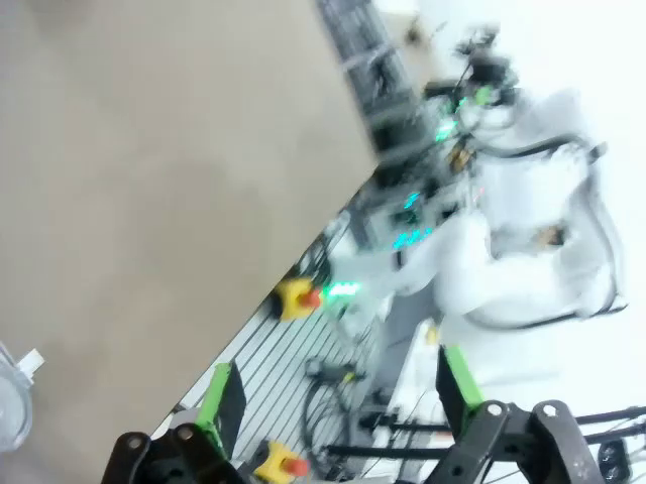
Find the bare worktop and give the pixel. Answer "None" if you can't see it.
(152, 151)
